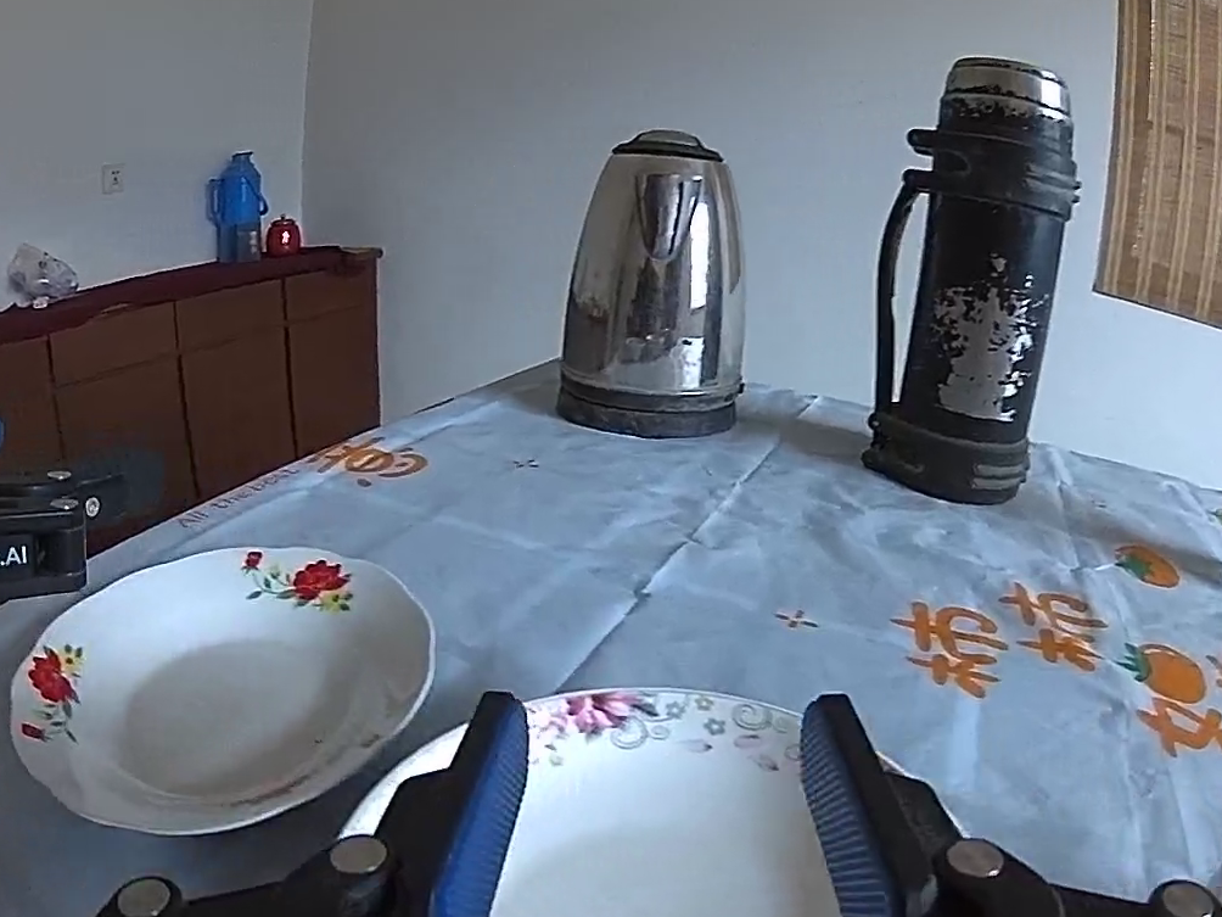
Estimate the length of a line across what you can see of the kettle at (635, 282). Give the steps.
Real span: about 14.6 cm
Edge pixels: (570, 278), (744, 289)
Apparent span = sqrt((744 - 570)^2 + (289 - 278)^2) = 174 px
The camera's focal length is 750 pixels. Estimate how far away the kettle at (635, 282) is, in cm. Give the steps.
Distance = focal length * real span / apparent span = 750 * 14.6 / 174 = 62.9 cm
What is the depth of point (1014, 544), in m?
0.465
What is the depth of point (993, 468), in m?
0.518
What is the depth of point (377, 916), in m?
0.072
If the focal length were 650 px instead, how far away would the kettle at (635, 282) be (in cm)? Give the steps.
Distance = focal length * real span / apparent span = 650 * 14.6 / 174 = 54.5 cm
